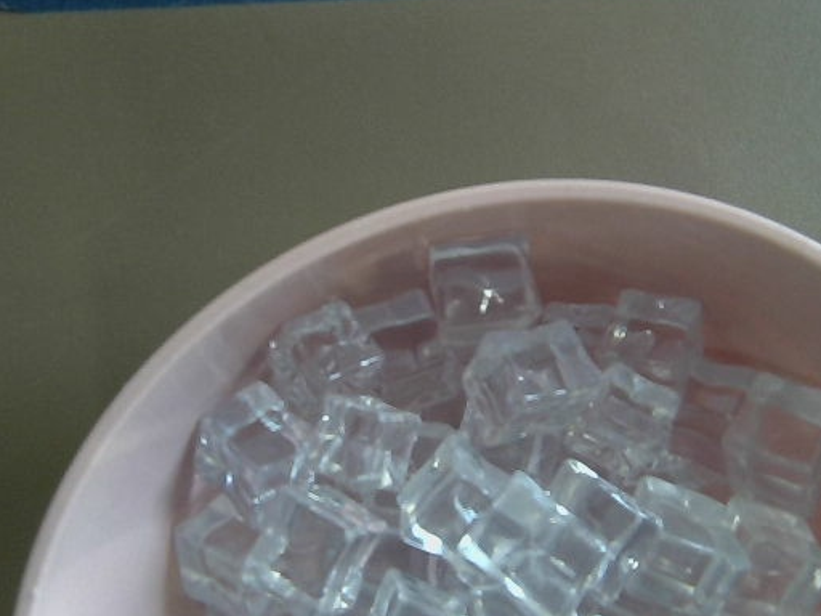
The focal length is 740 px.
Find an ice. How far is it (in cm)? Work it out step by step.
Pixel: (783, 440)
Edge pixels: (762, 499), (804, 385)
Size in pixels = √((804 − 762)² + (499 − 385)²) = 121 px
Physical size ≈ 2.9 cm
Depth = focal length × physical size ÷ size in pixels = 740 × 2.9 ÷ 121 = 17.7 cm
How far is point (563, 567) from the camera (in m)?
0.15
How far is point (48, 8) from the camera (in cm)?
21.3
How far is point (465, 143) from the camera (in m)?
0.22
